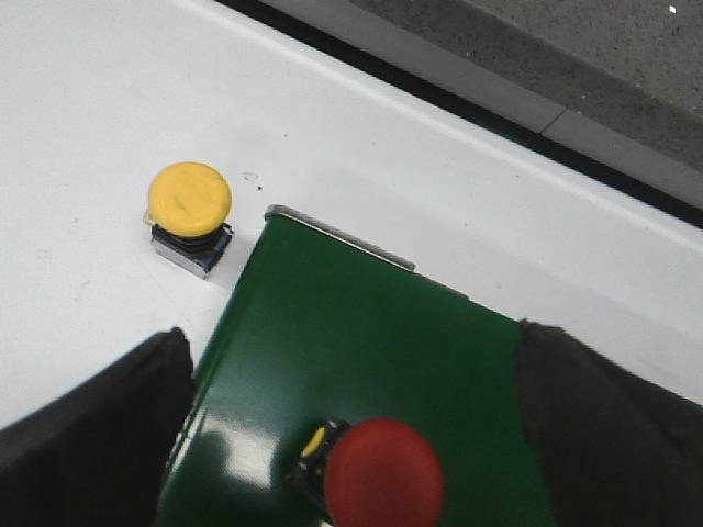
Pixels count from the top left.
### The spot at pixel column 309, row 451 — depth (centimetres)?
23.2 cm.

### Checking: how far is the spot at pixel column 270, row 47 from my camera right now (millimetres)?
393 mm.

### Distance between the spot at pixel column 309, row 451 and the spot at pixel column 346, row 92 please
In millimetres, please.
258 mm.

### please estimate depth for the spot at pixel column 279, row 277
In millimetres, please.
262 mm.

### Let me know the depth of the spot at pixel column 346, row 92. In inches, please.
15.6 in.

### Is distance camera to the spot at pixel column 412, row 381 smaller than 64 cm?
Yes.

